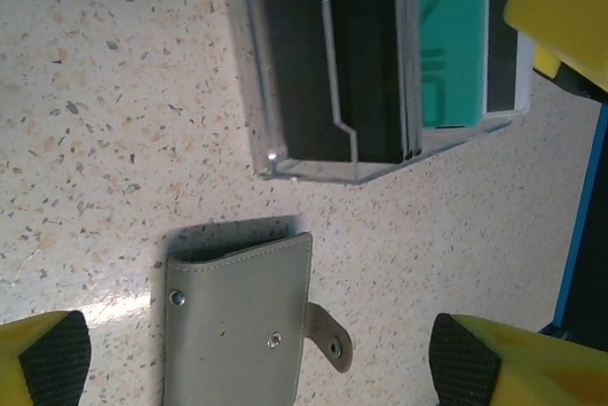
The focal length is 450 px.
Say how far the tool tip is from the grey card holder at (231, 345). I need it in cm. Reply in plain English.
Right now, the grey card holder is 12.0 cm from the gripper tips.

